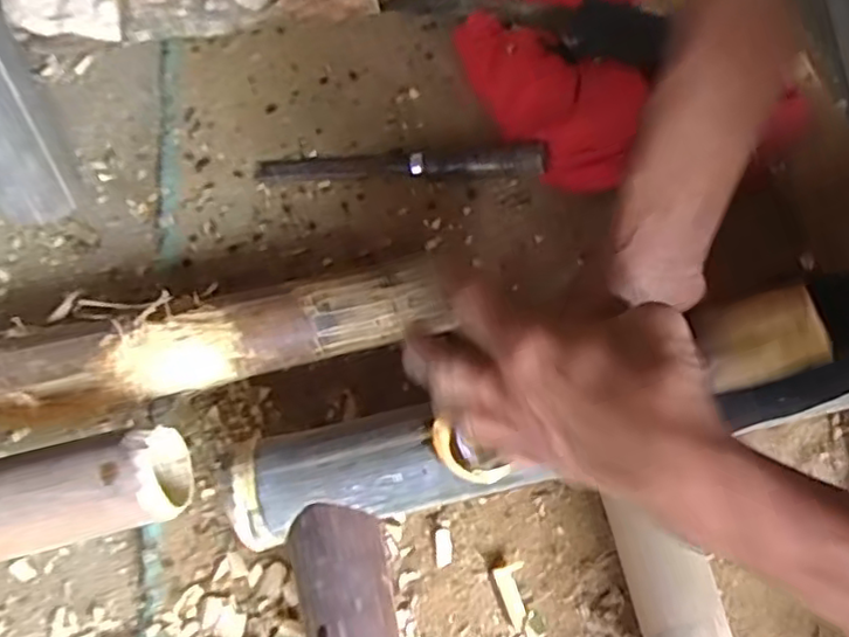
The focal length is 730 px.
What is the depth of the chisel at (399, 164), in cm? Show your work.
Edge pixels: (255, 171), (544, 159)
Actual size ≈ 23.9 cm
Size in the image = √((544 − 255)² + (171 − 159)²) = 289 px
Depth = focal length × actual size ÷ size in the image = 730 × 23.9 ÷ 289 = 60.4 cm
